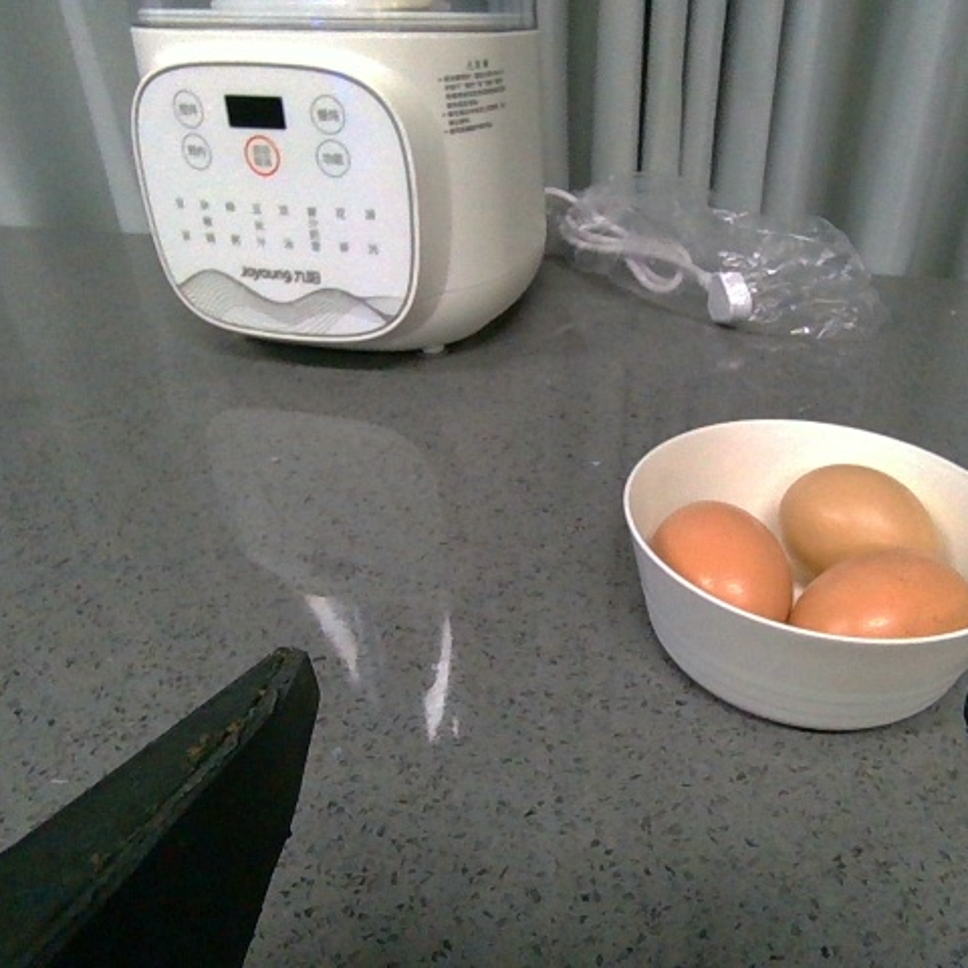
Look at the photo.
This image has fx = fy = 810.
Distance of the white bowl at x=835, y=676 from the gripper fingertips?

12.1 cm

